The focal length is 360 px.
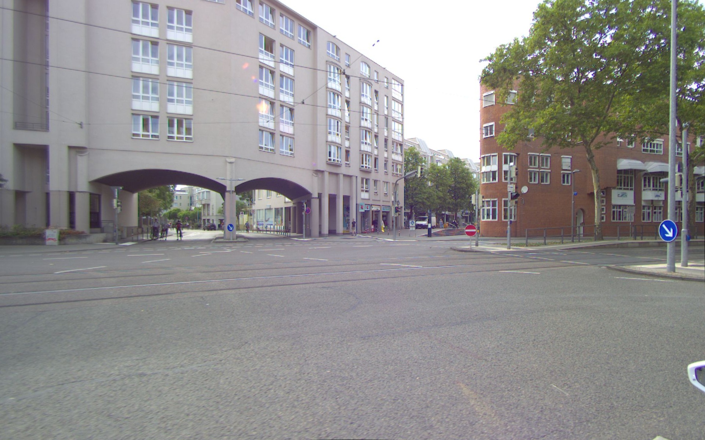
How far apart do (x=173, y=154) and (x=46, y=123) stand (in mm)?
7888

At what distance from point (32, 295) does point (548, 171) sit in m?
46.0

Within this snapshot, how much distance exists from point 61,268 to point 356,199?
32565mm

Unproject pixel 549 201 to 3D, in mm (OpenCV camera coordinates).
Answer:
(22771, -2403, 42291)

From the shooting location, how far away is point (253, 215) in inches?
2392

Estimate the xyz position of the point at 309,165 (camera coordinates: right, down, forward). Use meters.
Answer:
(-4.63, -5.50, 36.49)

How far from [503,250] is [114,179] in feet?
98.4

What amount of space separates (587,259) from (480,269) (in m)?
5.64

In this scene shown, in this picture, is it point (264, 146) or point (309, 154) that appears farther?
point (309, 154)

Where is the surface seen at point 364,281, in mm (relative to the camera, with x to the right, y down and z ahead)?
(231, 1352, 8658)

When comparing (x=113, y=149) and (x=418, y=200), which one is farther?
(x=418, y=200)

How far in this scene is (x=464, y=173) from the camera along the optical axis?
75.6 meters

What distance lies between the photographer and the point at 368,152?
43.5m

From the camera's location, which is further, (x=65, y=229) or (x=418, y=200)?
(x=418, y=200)

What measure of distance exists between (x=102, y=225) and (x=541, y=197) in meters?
43.8

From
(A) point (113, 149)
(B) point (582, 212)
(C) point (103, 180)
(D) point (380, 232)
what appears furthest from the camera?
(B) point (582, 212)

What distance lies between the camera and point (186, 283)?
27.7 ft

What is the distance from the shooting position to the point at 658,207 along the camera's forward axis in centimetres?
4885

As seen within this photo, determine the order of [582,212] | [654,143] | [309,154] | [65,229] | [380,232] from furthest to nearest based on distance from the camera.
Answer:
1. [654,143]
2. [582,212]
3. [380,232]
4. [309,154]
5. [65,229]

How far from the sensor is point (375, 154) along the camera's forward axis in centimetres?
4536

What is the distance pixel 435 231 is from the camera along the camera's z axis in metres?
42.9

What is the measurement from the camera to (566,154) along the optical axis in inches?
1695

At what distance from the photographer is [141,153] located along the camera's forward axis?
1063 inches
